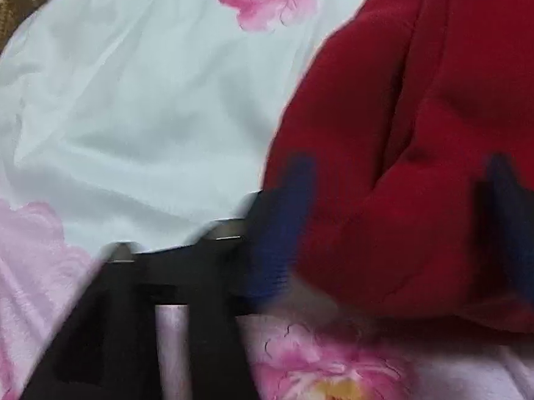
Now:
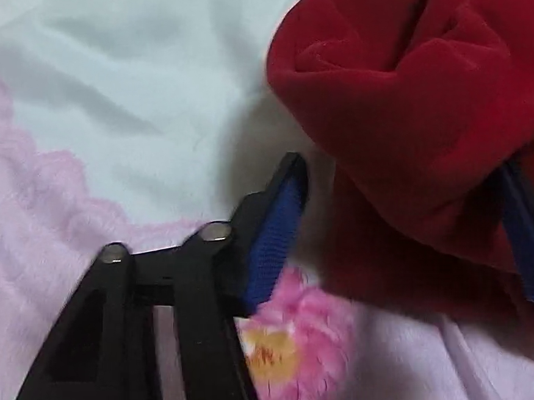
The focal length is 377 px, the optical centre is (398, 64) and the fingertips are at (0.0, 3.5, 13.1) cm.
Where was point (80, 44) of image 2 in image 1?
[108, 157]
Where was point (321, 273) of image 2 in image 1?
[372, 322]
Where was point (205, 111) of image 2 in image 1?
[238, 197]
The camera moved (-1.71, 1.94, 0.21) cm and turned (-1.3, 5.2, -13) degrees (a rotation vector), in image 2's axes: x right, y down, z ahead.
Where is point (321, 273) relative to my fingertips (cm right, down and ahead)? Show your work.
Same point in image 1: (372, 322)
Lens distortion: too large to triangulate
Depth ≈ 14.0 cm
Right of the camera ≈ -3.3 cm
Down from the camera ≈ 8.9 cm
From the fingertips = (right, down, depth) - fingertips = (-3.3, 8.9, 14.0) - (0.0, 3.5, 13.1) = (-3.3, 5.4, 0.9) cm
Would the fingertips close on that exact spot? no
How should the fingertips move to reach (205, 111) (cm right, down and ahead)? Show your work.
Same point in image 1: (238, 197)
Lens distortion: too large to triangulate
Depth ≈ 15.8 cm
Right of the camera ≈ -9.0 cm
Down from the camera ≈ 2.2 cm
From the fingertips = (right, down, depth) - fingertips = (-9.0, 2.2, 15.8) - (0.0, 3.5, 13.1) = (-9.0, -1.3, 2.7) cm
Would the fingertips close on that exact spot? no
